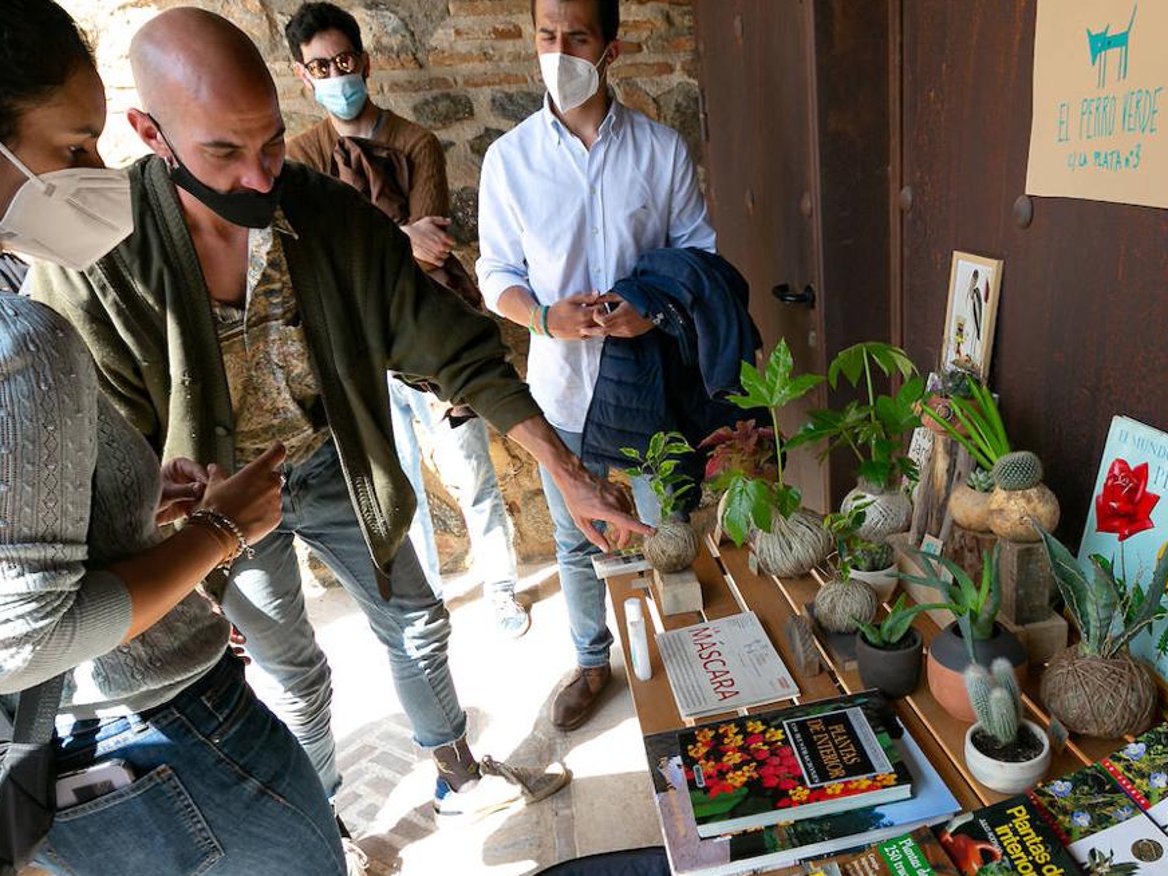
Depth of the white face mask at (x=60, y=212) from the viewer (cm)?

78.0 cm.

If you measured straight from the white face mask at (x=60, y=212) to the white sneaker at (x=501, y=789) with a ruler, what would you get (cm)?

117.4 cm.

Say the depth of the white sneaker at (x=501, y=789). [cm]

169.3 cm.

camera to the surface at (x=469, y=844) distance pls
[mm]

1627 mm.

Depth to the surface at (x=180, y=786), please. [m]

0.840 m.

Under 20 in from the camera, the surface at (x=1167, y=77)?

No.

